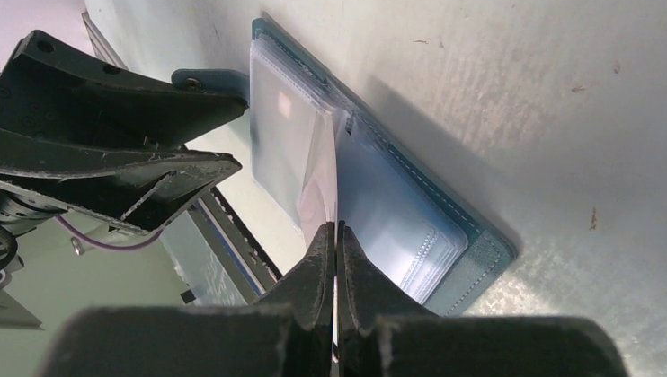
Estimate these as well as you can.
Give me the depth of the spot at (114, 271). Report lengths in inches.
Looks like 45.6in.

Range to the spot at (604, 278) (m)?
I'd say 0.100m.

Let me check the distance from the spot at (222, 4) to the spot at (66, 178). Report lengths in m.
It comes to 0.125m.

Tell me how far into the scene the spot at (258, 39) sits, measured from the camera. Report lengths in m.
Somewhere near 0.185m.

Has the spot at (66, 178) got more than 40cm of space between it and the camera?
No

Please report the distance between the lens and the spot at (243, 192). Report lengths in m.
Depth: 0.321m.

